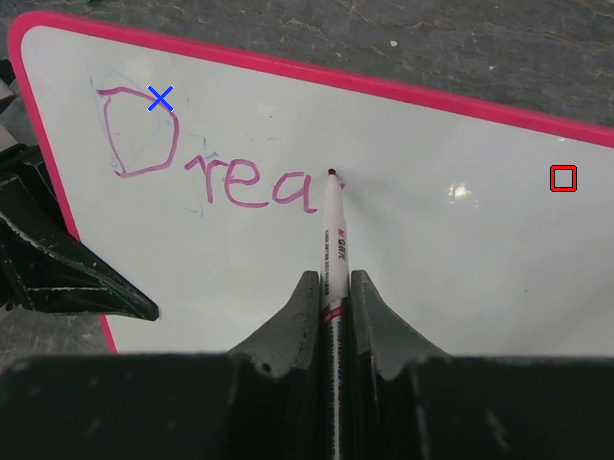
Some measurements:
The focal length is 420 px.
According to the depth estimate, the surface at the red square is 15.8 cm from the camera.
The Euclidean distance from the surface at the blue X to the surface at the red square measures 17.8 cm.
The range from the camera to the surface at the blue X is 19.6 cm.
